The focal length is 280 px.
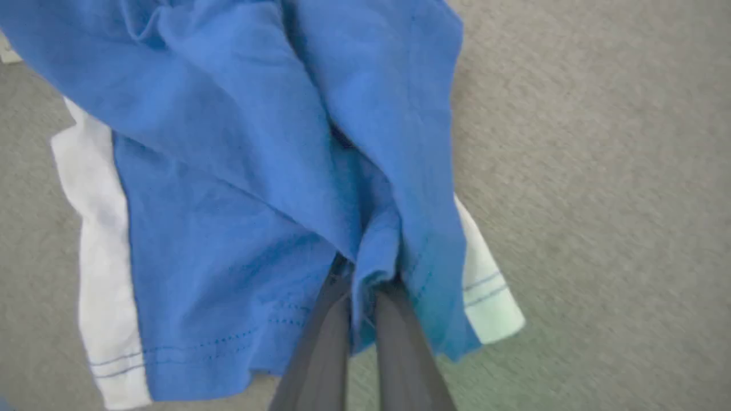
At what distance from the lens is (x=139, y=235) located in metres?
0.116

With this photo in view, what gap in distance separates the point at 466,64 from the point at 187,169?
0.125 metres

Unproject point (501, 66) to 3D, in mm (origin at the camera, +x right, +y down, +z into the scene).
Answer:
(57, -68, 117)

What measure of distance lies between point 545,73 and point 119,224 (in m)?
0.192

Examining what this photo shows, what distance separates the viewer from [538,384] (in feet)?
0.334

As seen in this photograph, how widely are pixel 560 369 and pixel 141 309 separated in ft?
0.547

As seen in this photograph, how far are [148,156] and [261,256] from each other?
0.219 ft

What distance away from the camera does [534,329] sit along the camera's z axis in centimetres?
10.3

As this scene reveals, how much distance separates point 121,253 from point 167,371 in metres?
0.053

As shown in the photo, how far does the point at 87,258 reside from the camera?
11.5cm

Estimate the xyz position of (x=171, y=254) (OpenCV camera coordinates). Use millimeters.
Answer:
(-81, 12, 115)

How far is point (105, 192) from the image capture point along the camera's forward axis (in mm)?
118

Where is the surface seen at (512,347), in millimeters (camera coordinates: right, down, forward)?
(54, 45, 103)

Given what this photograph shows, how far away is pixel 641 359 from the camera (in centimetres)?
10.2

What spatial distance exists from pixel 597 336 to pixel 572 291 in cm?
1.9

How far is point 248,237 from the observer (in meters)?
0.109

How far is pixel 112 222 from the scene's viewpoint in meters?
0.116

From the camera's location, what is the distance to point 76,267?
11.5 centimetres
